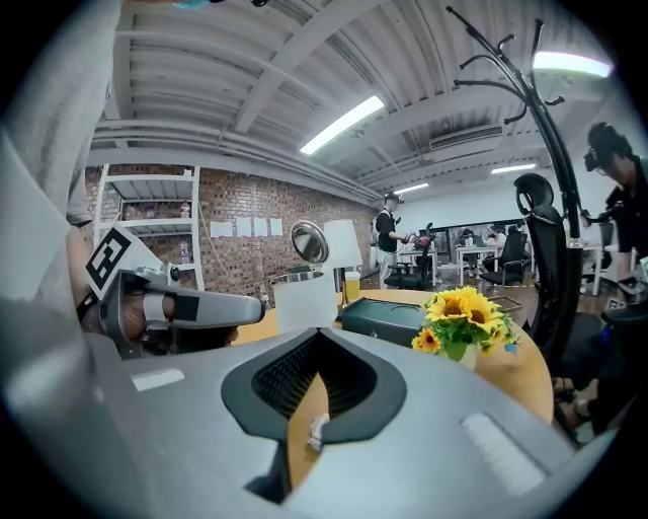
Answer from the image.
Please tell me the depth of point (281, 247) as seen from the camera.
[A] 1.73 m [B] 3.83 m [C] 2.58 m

C

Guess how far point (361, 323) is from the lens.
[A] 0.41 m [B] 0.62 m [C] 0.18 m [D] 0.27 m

A

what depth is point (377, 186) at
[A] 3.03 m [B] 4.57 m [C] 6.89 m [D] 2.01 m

B

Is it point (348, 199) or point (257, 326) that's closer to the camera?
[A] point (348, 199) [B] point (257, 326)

B

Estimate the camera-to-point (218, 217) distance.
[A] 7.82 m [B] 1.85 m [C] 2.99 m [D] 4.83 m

B

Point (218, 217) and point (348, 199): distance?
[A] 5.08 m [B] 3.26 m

B

